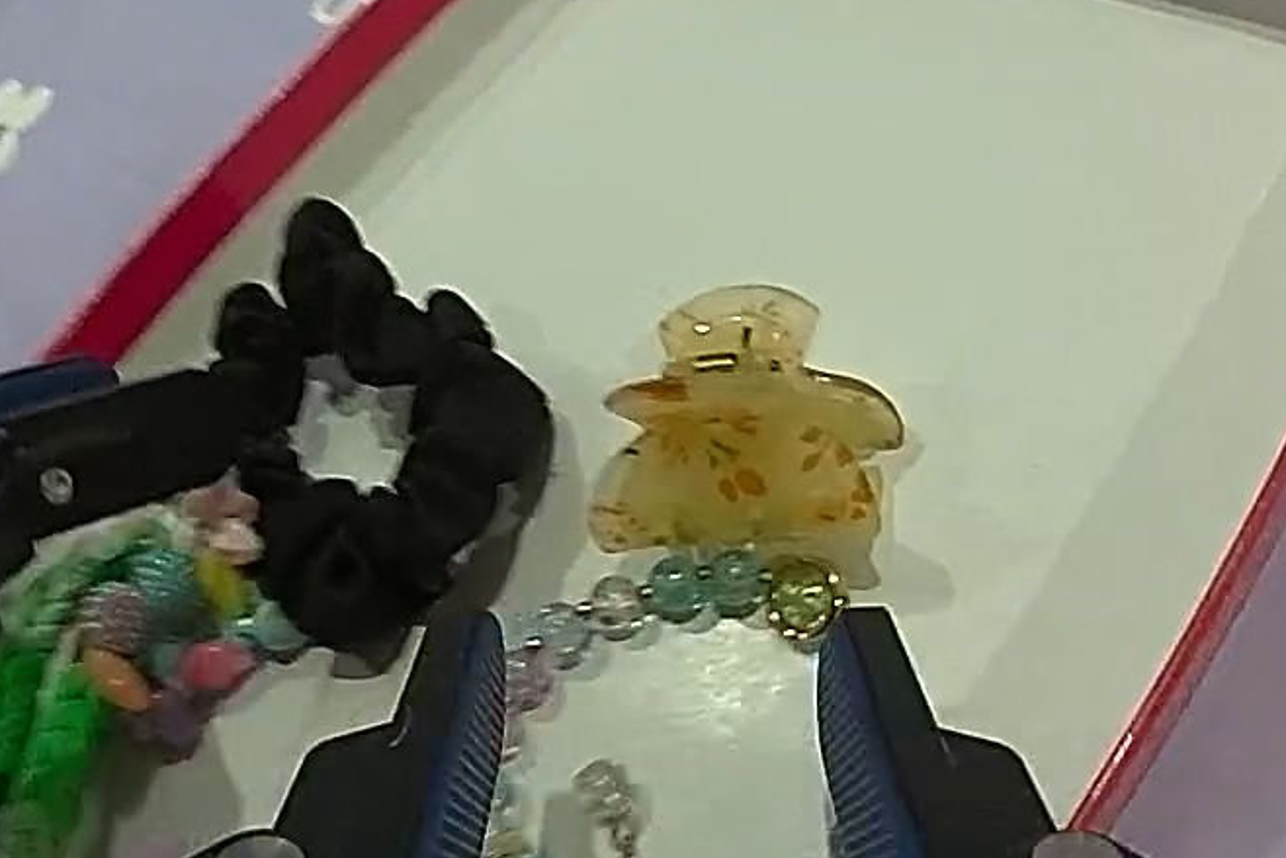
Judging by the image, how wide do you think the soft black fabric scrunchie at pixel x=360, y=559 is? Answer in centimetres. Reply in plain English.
roughly 5.2 centimeters
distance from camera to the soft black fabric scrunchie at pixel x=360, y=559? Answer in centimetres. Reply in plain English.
I'd say 18.2 centimeters.
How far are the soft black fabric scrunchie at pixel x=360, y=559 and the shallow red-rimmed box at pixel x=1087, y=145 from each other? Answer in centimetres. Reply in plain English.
Somewhere around 13.8 centimeters.
